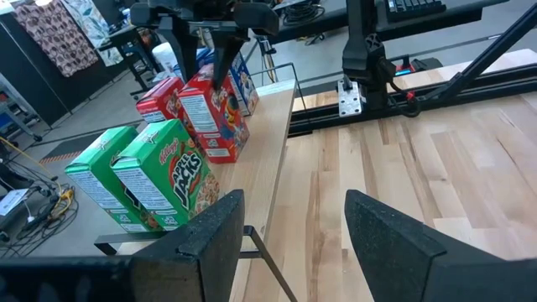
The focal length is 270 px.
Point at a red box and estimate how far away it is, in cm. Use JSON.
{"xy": [211, 107], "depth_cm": 35.4}
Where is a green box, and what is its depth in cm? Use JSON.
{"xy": [161, 168], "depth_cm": 25.7}
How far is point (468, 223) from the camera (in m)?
0.371
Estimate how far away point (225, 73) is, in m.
0.356
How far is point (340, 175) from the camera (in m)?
0.519
